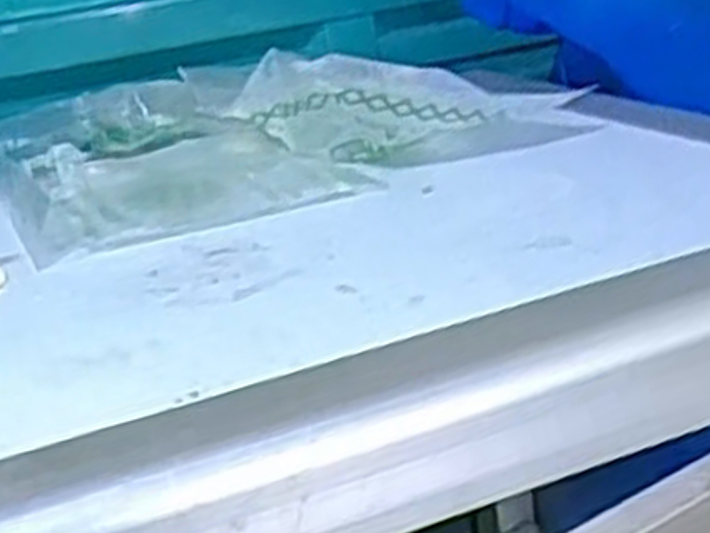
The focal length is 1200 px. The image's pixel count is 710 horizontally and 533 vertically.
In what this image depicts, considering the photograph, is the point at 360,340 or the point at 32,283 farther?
the point at 32,283

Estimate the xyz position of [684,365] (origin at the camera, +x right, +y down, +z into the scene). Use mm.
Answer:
(73, 22, 272)

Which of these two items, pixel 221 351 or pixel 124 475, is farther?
pixel 221 351

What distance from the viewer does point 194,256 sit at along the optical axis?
355 mm

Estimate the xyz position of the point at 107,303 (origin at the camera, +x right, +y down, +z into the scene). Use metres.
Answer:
(-0.068, 0.010, 0.327)

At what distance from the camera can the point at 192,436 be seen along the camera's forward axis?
0.241 meters

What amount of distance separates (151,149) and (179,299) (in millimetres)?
159

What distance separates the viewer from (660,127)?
0.439 metres

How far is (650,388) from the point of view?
26.8 centimetres

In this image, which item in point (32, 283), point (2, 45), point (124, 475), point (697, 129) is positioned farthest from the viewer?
point (2, 45)

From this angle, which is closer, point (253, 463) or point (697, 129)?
point (253, 463)

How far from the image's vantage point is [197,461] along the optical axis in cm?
23.6

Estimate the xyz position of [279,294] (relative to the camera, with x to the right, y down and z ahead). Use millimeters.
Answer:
(-20, 8, 317)

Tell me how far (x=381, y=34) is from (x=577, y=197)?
0.260m

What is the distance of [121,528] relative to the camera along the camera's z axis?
0.226 metres

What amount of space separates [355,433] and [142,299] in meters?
0.103

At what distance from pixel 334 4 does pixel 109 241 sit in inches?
10.14

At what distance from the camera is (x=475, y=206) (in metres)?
0.372

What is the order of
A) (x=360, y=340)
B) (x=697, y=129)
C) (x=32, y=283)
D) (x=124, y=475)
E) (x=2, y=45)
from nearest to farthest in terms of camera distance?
(x=124, y=475) → (x=360, y=340) → (x=32, y=283) → (x=697, y=129) → (x=2, y=45)

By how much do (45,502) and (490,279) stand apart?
131 mm

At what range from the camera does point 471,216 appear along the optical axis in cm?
36.3

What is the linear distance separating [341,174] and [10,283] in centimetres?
12.5

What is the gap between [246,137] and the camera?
1.531 ft
